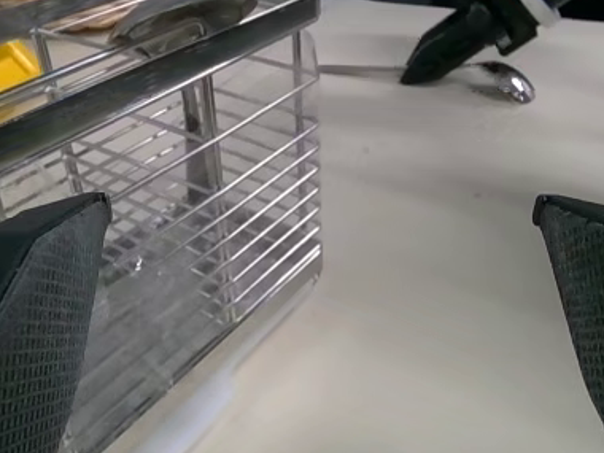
closest to lens, the point at (342, 410) or the point at (398, 240):
the point at (342, 410)
the point at (356, 422) camera distance:
24 cm
the point at (504, 196) vs the point at (382, 369) farther:
the point at (504, 196)
spatial distance the point at (485, 196) to the point at (139, 412):
22 cm
the point at (139, 412) observed depth:
22 cm
depth reading for the point at (485, 196):
35 cm
distance from the point at (356, 422) to the point at (398, 240):
11 cm
